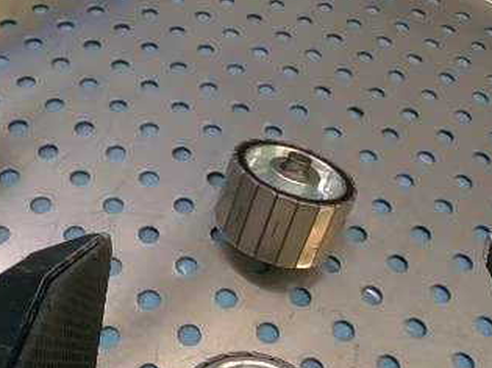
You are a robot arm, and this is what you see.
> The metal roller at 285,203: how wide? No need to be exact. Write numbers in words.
thirty-five millimetres
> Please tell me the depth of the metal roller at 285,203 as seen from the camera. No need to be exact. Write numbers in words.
one hundred sixty-three millimetres
